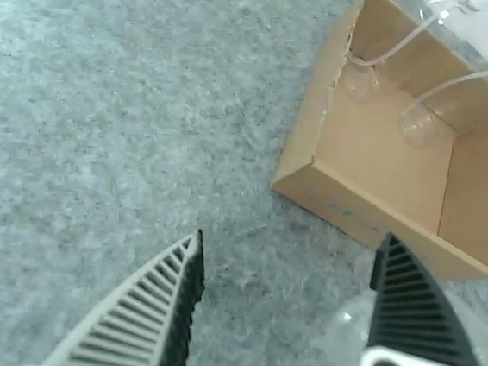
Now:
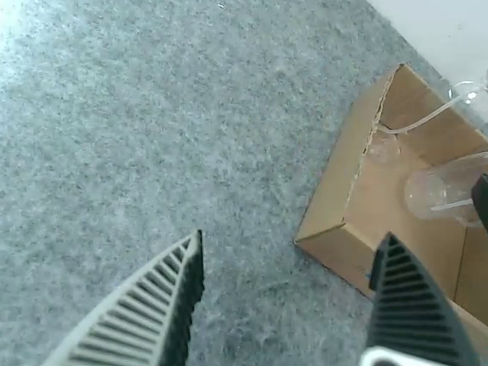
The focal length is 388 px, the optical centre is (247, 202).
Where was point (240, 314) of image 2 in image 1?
[219, 261]
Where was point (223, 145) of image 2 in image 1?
[189, 92]
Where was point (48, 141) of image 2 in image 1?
[1, 102]
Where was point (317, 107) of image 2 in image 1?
[288, 43]
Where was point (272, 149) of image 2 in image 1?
[241, 93]
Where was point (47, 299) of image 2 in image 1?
[20, 261]
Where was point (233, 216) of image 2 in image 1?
[204, 164]
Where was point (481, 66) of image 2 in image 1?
out of view
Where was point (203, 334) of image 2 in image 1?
hidden
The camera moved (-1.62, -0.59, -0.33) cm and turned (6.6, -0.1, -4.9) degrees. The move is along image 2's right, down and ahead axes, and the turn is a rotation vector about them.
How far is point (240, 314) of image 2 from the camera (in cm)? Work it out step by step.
In image 1: (219, 261)
Lens distortion: small
Without the rotation = (219, 261) rotated by (-6.6, 0.1, 4.9) degrees = (212, 305)
Disparity in x = 212 − 240 = -28 px
Pixels from centre = 212 − 247 = -35 px
Depth = (focal length × move right − pixels from centre × move ahead) ÷ disparity = (388 × (-1.62) − (-35) × (-0.33)) ÷ (-28) = (-628.56 − 11.55) ÷ (-28) = -640.11 ÷ (-28) = 22.9 cm
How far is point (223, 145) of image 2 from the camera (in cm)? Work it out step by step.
In image 1: (189, 92)
Lens distortion: small
Without the rotation = (189, 92) rotated by (-6.6, 0.1, 4.9) degrees = (199, 135)
Disparity in x = 199 − 223 = -24 px
Pixels from centre = 199 − 247 = -48 px
Depth = (focal length × move right − pixels from centre × move ahead) ÷ disparity = (388 × (-1.62) − (-48) × (-0.33)) ÷ (-24) = (-628.56 − 15.84) ÷ (-24) = -644.4 ÷ (-24) = 26.8 cm
